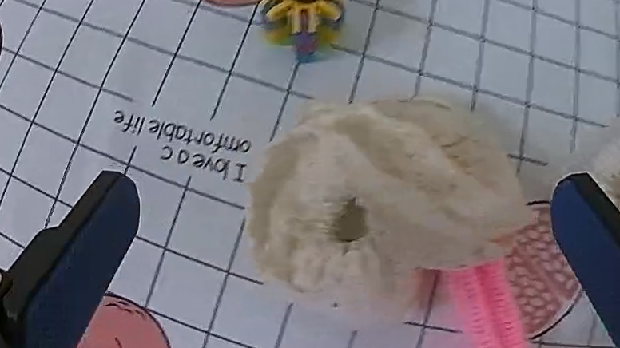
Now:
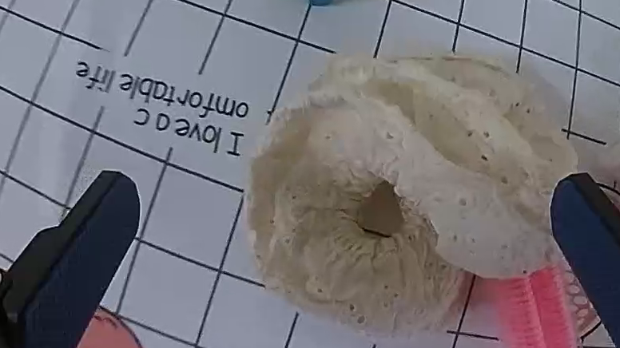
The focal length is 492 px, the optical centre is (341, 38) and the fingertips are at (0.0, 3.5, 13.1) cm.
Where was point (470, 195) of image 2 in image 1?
[415, 208]
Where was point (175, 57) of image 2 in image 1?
[192, 106]
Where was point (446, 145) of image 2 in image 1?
[392, 169]
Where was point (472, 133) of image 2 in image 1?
[411, 159]
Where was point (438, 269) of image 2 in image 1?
[393, 265]
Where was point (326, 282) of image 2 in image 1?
[311, 281]
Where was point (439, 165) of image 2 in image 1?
[388, 185]
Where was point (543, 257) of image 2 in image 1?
[485, 261]
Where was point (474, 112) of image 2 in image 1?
[413, 143]
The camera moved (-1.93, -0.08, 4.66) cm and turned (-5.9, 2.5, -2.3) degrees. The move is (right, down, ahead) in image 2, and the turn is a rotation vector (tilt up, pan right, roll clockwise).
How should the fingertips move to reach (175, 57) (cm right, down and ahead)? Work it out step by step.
In image 1: (192, 106)
Lens distortion: small
Without the rotation = (192, 106) rotated by (5.9, -2.5, 2.3) degrees = (168, 49)
Shift in y = 49 − 57 = -8 px, too small to triangulate
Estimated depth ≈ 17.2 cm
Right of the camera ≈ -6.0 cm
Down from the camera ≈ 0.7 cm
Offset = (right, down, depth) − fingertips = (-6.0, 0.7, 17.2) − (0.0, 3.5, 13.1) = (-6.0, -2.8, 4.1) cm
Would the fingertips close on that exact spot? no
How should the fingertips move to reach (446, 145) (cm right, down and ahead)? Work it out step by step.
In image 1: (392, 169)
Lens distortion: small
Without the rotation = (392, 169) rotated by (5.9, -2.5, 2.3) degrees = (365, 117)
Shift in x = 365 − 446 = -81 px
Pixels from centre = 365 − 341 = 24 px
Depth = (focal length × move right − pixels from centre × move ahead) ÷ shift = (492 × (-1.93) − 24 × 4.66) ÷ (-81) = (-949.56 − 111.84) ÷ (-81) = -1061.4 ÷ (-81) = 13.1 cm
Right of the camera ≈ 2.9 cm
Down from the camera ≈ 3.0 cm
Offset = (right, down, depth) − fingertips = (2.9, 3.0, 13.1) − (0.0, 3.5, 13.1) = (2.9, -0.5, 0.0) cm
Would the fingertips close on that exact spot? maybe
